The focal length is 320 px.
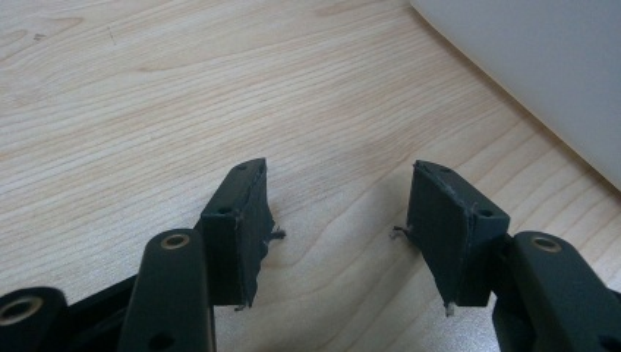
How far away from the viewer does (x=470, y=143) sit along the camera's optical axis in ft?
0.411

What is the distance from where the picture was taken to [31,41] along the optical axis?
0.151m

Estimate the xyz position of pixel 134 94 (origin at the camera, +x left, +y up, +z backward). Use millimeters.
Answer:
(75, 35, -135)

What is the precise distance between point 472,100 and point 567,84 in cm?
3.3

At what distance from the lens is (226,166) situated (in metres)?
0.118

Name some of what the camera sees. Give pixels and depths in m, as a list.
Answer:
- bin (541,81): 0.117 m

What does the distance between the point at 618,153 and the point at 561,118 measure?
0.067 ft

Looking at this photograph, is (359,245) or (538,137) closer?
(359,245)

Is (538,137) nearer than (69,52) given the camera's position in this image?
Yes

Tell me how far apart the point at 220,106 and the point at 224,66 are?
0.024 meters

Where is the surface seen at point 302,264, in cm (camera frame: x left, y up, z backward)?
(0.3, -2.8, -10.1)

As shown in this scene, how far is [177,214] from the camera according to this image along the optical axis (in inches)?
4.27

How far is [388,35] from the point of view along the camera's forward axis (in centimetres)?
15.6

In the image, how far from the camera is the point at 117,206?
4.32 inches

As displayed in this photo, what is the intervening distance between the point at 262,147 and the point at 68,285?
7.6 centimetres

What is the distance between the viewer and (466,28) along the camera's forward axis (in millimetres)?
135

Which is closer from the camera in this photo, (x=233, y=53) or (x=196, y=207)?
(x=196, y=207)

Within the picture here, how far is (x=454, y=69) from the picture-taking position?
0.145 metres
